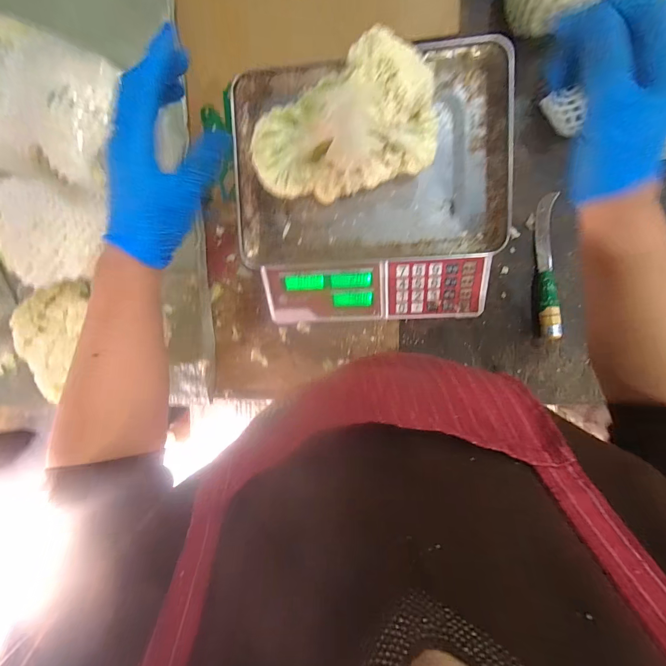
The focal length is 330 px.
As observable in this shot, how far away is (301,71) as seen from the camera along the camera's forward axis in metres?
0.40

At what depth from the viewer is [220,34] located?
52.0 centimetres

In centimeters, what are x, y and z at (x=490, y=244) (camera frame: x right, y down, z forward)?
(18.5, -10.4, 39.2)

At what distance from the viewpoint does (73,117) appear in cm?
37.8

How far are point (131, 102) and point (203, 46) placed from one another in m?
0.40

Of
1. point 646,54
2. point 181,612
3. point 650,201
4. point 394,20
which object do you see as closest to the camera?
point 181,612

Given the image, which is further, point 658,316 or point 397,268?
point 397,268

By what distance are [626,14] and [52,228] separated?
0.56 m

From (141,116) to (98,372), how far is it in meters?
0.20

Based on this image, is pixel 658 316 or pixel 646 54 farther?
pixel 658 316

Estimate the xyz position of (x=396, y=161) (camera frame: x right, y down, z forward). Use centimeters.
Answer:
(7.0, -18.7, 36.5)

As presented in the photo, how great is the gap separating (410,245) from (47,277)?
46.9 cm

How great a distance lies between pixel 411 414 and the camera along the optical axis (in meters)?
0.22

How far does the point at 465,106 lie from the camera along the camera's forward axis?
1.271 ft

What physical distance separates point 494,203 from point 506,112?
9.7 cm

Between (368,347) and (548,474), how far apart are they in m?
0.34

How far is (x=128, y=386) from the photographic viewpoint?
29.3 cm

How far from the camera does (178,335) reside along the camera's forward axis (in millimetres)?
557

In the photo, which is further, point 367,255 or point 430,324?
point 430,324

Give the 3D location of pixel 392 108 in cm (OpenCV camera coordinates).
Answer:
(5.6, -21.2, 31.4)

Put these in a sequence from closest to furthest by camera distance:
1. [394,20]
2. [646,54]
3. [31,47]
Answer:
[646,54]
[31,47]
[394,20]

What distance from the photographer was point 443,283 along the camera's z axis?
0.45 metres

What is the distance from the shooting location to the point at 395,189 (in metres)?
0.41
